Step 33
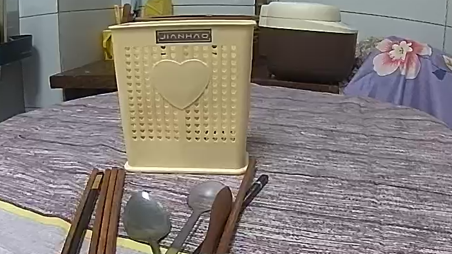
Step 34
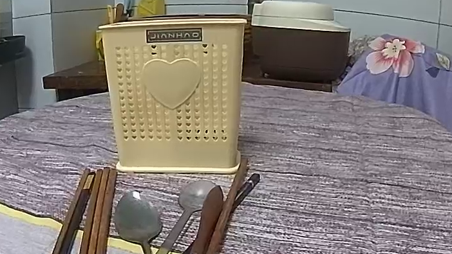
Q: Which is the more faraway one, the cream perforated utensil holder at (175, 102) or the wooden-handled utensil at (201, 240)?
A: cream perforated utensil holder
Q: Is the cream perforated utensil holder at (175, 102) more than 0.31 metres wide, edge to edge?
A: no
